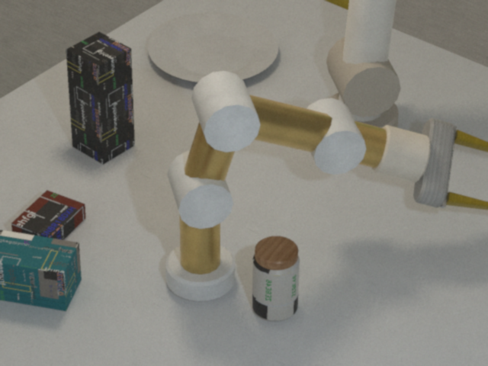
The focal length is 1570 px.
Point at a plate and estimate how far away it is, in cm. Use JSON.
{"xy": [213, 46], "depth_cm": 271.4}
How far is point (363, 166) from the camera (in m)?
2.45
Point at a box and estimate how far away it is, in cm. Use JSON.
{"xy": [101, 97], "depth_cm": 237.2}
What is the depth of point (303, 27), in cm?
277.7
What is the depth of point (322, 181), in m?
2.42
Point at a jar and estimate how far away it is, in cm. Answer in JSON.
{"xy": [275, 278], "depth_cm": 211.2}
